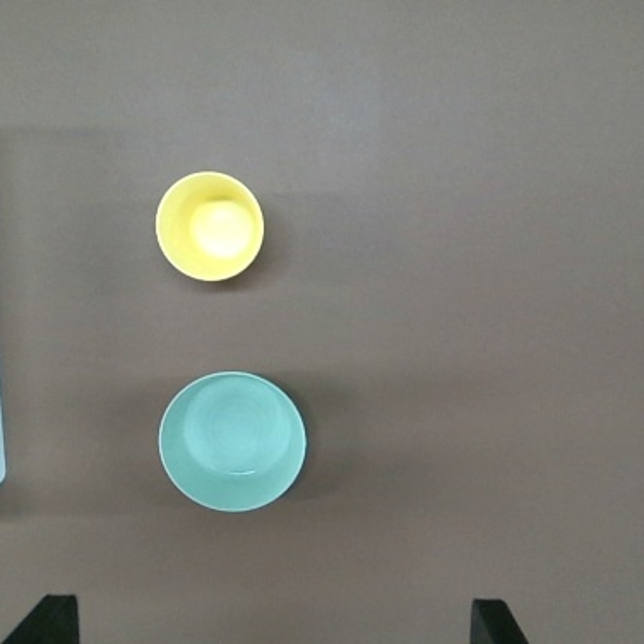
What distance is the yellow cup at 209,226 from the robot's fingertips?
Around 42.5 centimeters, I'd say.
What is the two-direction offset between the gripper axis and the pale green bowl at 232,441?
It's 6.9 centimeters left and 4.9 centimeters down in the gripper's frame.
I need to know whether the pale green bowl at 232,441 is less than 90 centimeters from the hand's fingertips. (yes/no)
yes
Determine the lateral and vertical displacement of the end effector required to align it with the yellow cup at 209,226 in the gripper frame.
Aligning the claw with the yellow cup at 209,226 in the gripper's own frame takes 8.1 centimeters left and 13.6 centimeters up.
